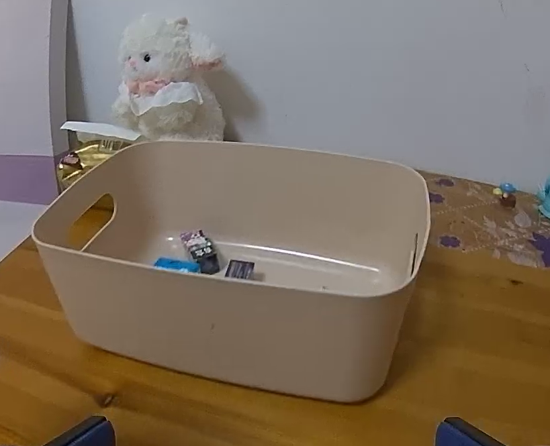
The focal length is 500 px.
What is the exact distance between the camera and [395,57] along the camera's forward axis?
65.5 cm

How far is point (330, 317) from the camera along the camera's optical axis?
30.3cm

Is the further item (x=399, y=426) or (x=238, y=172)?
(x=238, y=172)

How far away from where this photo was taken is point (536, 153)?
647 mm

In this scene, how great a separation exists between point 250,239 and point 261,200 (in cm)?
4.8

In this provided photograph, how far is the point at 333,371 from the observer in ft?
1.094

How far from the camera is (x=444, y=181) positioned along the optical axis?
69.3cm

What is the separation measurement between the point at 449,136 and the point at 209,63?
0.347m

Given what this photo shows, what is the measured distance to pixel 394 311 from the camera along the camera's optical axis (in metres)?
0.306

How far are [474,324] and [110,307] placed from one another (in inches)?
12.76

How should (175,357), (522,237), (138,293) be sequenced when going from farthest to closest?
1. (522,237)
2. (175,357)
3. (138,293)

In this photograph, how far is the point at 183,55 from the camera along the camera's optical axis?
2.138 ft

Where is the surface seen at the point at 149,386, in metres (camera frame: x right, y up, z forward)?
(-0.103, -0.131, 0.383)

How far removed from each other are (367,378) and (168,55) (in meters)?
0.504

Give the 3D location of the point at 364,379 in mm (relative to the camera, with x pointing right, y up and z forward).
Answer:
(64, -110, 340)

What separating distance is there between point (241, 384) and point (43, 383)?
0.177 m

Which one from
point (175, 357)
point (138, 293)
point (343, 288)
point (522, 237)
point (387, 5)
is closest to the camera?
point (138, 293)

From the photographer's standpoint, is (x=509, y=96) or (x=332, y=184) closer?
(x=332, y=184)

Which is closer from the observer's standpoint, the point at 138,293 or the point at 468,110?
the point at 138,293

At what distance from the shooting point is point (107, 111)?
0.849 meters

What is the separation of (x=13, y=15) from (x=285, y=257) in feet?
2.151

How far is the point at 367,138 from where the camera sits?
2.394 ft

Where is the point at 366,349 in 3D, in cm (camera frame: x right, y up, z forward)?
(6.0, -8.2, 31.9)
